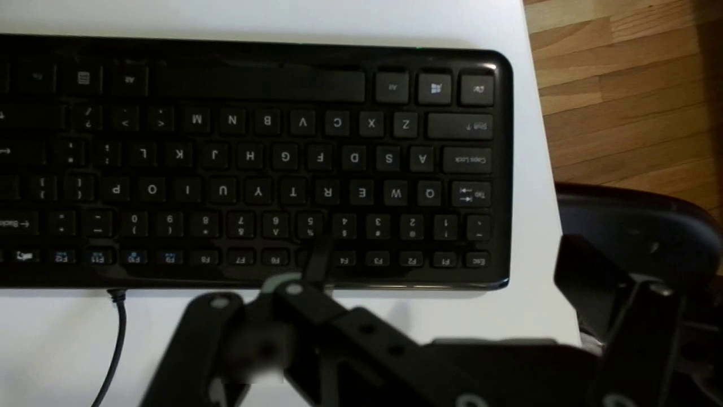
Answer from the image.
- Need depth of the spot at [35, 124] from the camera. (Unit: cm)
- 22.1cm
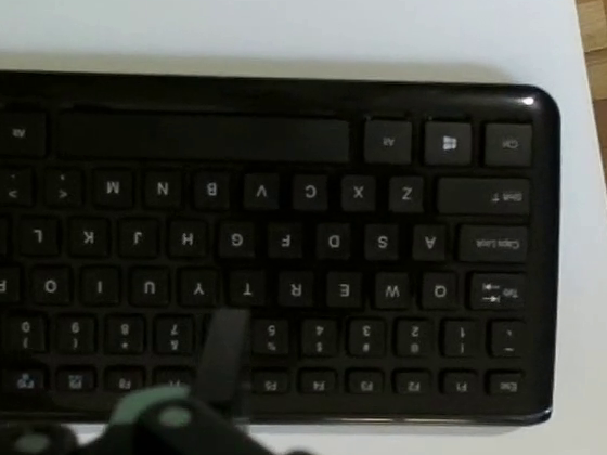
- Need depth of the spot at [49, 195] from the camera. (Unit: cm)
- 30.7cm
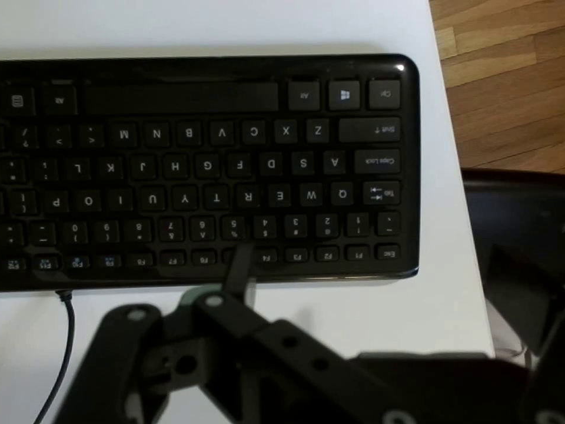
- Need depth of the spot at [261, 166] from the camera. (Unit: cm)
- 25.8cm
